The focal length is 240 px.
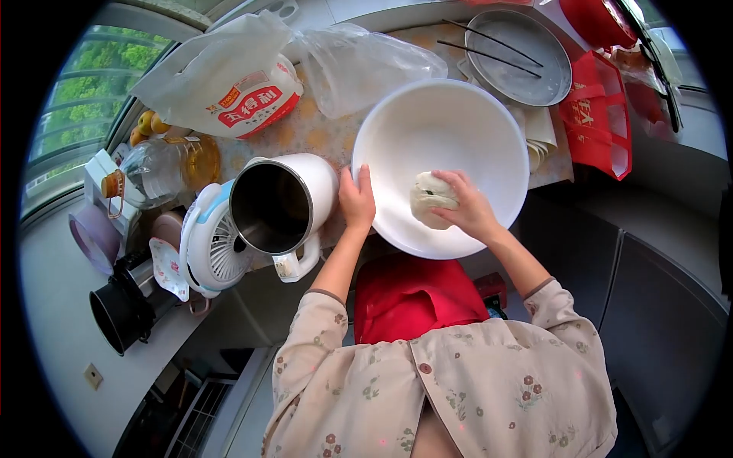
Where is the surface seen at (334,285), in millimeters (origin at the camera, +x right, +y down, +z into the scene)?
(-74, 74, 382)

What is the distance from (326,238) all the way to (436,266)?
28.8 cm

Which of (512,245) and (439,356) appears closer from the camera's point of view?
(439,356)

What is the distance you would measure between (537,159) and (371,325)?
1.760 ft

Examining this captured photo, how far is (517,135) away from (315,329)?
0.495 meters

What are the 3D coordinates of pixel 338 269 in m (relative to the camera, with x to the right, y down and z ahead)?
(-0.069, 0.047, 0.389)

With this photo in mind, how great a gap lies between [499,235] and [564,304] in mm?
172

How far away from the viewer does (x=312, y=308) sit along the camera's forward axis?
0.331 m

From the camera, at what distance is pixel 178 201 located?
1.771 feet

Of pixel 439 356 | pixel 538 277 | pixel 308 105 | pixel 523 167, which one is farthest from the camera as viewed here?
pixel 308 105

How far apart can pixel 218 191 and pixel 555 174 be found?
0.799m

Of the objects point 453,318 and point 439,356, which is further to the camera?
point 453,318

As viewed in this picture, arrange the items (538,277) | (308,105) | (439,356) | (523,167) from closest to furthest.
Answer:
(439,356) < (538,277) < (523,167) < (308,105)

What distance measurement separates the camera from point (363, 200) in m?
0.408

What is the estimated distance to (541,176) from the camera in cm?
50.1

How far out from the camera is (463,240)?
468mm

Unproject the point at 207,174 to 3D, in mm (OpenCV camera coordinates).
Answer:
(-464, -181, 491)

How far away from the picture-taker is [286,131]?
48.8 centimetres

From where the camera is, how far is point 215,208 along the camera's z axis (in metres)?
0.346

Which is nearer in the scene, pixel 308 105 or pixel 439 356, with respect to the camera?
pixel 439 356

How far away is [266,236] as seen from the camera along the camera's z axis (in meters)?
0.389

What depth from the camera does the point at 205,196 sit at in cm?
33.0

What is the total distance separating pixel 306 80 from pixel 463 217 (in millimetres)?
457
